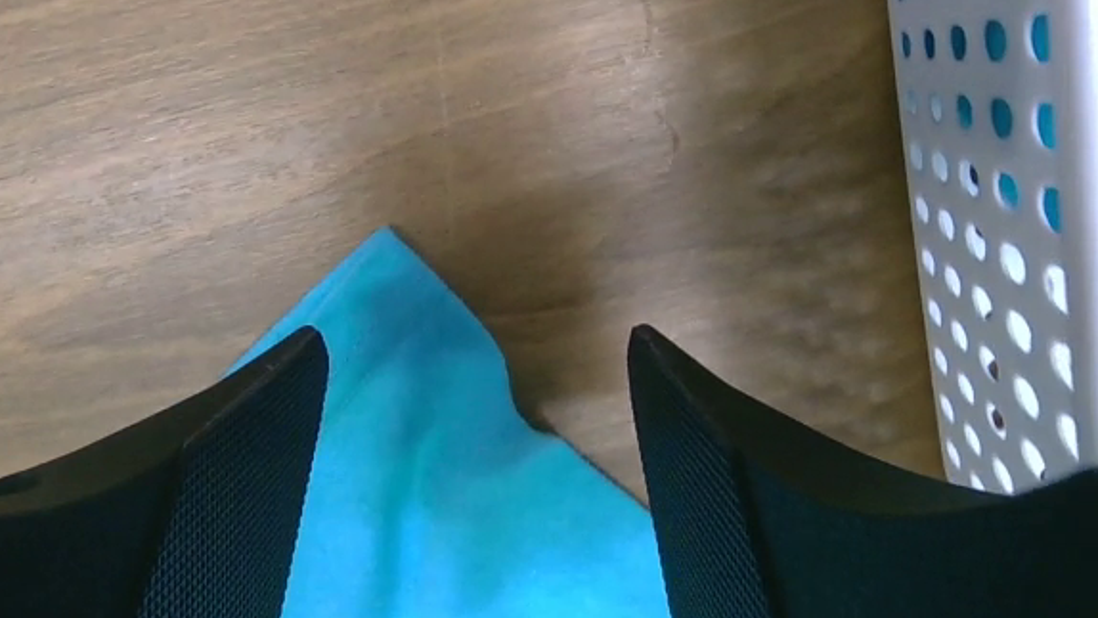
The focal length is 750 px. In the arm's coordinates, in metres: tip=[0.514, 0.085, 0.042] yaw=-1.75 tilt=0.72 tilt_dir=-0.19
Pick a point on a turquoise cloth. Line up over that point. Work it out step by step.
Turquoise cloth: pixel (473, 565)
Going straight down, the gripper lands at: (474, 315)
Gap right in the picture: about -0.002 m
Gap up in the picture: about -0.063 m
Picture right, in the arm's axes = (cos(yaw), sin(yaw)) = (cos(-1.75), sin(-1.75)) = (-0.178, -0.984)
Picture up, in the arm's axes = (-sin(yaw), cos(yaw)) = (0.984, -0.178)
Move = gap right * picture right + gap up * picture up = -0.002 * (-0.178, -0.984) + (-0.063) * (0.984, -0.178) = (-0.062, 0.013) m
New position = tip + move = (0.514, 0.085) + (-0.062, 0.013) = (0.452, 0.098) m
Distance to move = sqrt((-0.062)^2 + 0.013^2) = 0.063 m
Lined up to begin with (within 0.02 m)? 0.063 >= 0.02, so no
